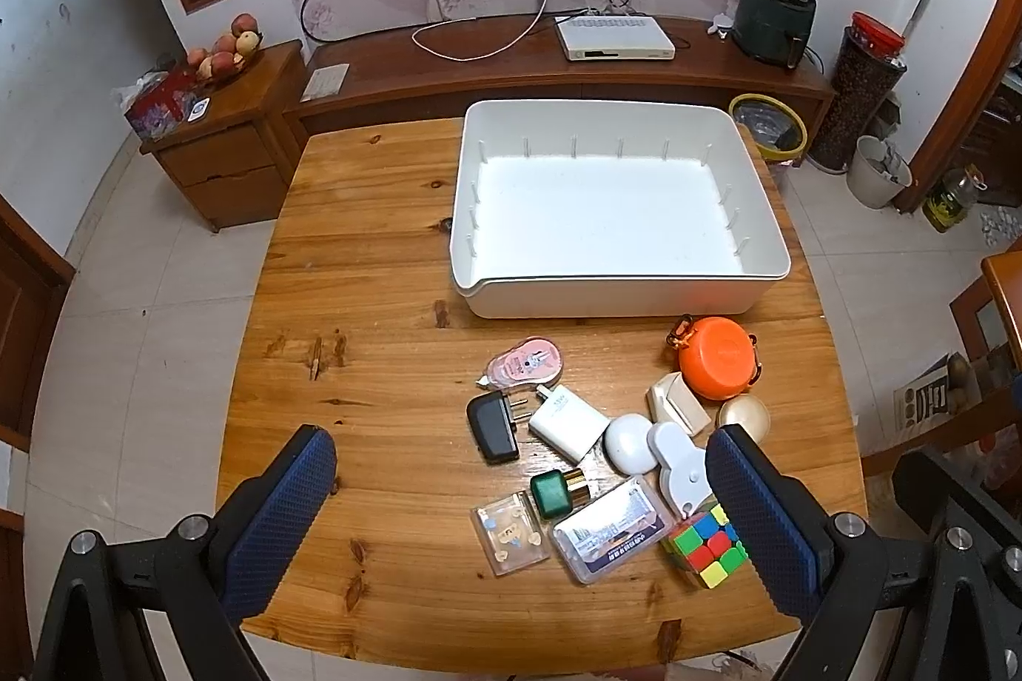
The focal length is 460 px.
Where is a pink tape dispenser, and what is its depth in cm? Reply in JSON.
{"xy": [529, 365], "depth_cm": 39.0}
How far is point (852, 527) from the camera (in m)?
0.06
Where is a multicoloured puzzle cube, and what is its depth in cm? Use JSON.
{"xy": [706, 545], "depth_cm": 27.6}
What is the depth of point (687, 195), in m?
0.50
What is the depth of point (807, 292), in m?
0.43
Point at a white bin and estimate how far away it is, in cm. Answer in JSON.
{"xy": [587, 207], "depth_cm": 49.3}
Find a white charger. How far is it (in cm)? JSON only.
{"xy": [566, 421], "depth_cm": 35.5}
